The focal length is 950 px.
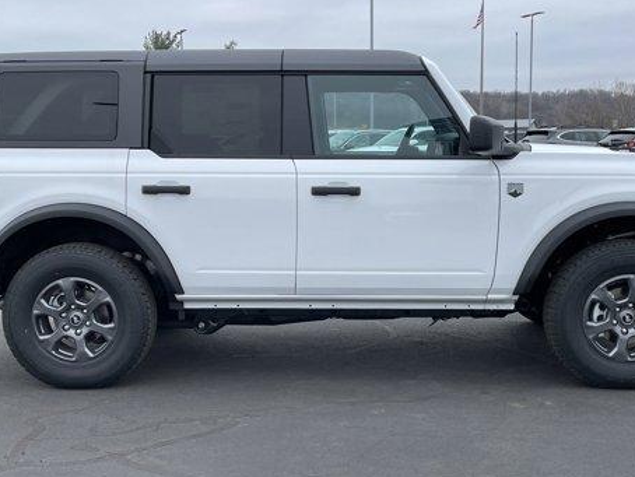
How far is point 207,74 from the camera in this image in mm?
5617

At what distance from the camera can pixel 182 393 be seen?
18.4 ft

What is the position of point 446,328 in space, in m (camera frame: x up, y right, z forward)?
(-0.69, 1.00, 7.35)

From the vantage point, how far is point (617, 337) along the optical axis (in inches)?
217

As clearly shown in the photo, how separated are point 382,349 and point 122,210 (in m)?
2.18

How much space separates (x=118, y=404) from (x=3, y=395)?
0.74 meters

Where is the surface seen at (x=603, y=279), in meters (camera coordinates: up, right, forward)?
(-0.23, 1.65, 5.46)

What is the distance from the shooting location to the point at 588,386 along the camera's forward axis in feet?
18.4

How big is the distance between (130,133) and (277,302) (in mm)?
1304

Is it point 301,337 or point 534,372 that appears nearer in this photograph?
point 534,372

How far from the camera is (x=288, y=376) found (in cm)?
596

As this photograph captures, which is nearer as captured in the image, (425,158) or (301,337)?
(425,158)

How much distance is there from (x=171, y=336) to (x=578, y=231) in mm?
3187

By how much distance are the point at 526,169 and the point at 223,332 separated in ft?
9.59

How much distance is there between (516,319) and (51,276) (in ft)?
12.4

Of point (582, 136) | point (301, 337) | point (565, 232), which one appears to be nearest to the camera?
point (565, 232)

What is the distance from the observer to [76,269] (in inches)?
217

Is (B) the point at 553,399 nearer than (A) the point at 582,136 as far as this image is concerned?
Yes

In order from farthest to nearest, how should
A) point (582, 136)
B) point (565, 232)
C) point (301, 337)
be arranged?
point (582, 136) → point (301, 337) → point (565, 232)

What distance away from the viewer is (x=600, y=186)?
541cm

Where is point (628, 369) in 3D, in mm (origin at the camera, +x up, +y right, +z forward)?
(-763, 1806, 5489)

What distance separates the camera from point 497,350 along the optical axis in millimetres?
6602

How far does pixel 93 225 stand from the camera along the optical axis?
225 inches
